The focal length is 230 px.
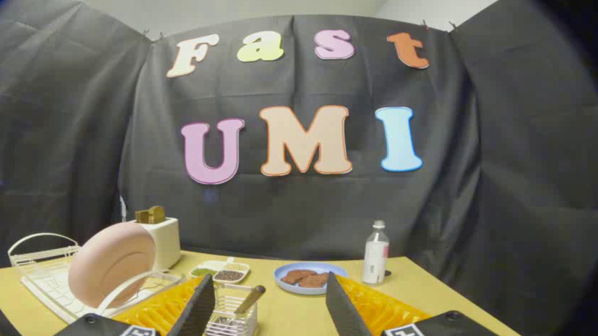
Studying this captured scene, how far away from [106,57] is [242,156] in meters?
0.972

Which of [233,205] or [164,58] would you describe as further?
[164,58]

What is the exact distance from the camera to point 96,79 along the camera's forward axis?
713 millimetres

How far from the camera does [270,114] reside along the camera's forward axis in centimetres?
95.9

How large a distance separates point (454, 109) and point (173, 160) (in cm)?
127.1

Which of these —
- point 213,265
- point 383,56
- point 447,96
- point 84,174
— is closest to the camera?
point 213,265

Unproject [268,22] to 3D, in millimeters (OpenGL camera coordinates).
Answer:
(-142, 927, -1043)

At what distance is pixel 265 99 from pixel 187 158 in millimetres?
457

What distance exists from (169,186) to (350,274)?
861 mm

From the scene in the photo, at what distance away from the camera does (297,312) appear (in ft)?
1.254

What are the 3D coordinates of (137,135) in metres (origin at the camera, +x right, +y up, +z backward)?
(-0.778, 0.203, -0.940)

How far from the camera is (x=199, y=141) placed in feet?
3.192

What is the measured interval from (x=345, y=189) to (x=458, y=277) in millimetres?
665

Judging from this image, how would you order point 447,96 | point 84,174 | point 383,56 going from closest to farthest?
1. point 84,174
2. point 447,96
3. point 383,56

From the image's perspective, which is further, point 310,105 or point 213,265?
point 310,105

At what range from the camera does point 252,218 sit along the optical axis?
91.2cm

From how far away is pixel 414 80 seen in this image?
91.0 cm

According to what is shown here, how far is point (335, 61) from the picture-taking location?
96.9cm

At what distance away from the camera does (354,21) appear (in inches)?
39.25

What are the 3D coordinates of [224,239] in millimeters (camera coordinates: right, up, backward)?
(-314, -343, -911)

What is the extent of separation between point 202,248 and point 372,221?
28.66 inches

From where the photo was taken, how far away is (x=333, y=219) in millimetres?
871

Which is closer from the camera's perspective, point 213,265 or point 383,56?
point 213,265
